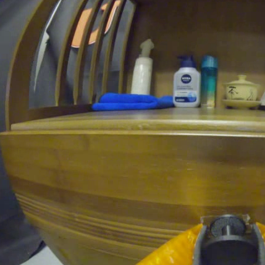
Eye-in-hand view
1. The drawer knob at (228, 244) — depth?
~8.5 cm
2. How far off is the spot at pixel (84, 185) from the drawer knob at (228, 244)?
~12.4 cm
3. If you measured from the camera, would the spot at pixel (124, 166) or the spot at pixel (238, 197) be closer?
The spot at pixel (238, 197)
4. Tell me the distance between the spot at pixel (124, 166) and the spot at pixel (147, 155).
~2.2 cm
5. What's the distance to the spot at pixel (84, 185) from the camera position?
~16.4 cm
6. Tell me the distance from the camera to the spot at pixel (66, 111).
~33.5 cm
